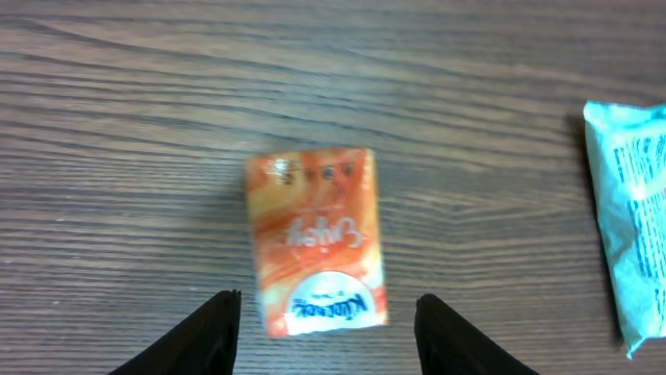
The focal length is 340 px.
Up or down in the image: which way must the teal packet at 625,129 move to reach the small orange foil snack packet at 310,188?
A: down
B: up
A
Which side is the teal packet at 625,129 on compared to the small orange foil snack packet at 310,188 in the image, right or left?
A: right
B: left
A
Robot gripper fingers open to 24 mm: is the small orange foil snack packet at 310,188 too wide to fit between them?
A: Yes
B: No
A
